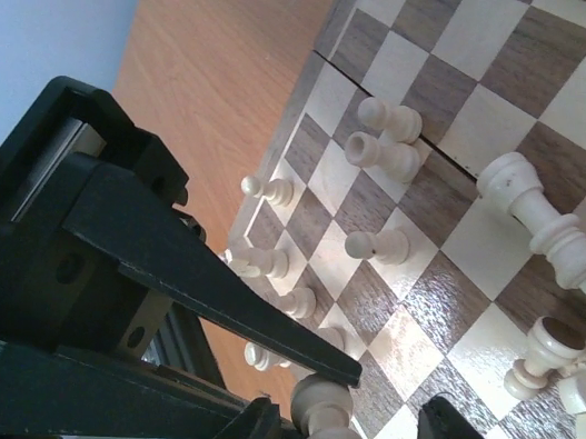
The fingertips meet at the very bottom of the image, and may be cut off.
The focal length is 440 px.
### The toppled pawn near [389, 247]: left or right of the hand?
Right.

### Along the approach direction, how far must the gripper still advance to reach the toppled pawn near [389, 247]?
9.6 centimetres.

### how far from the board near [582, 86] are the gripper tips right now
12.7 centimetres.

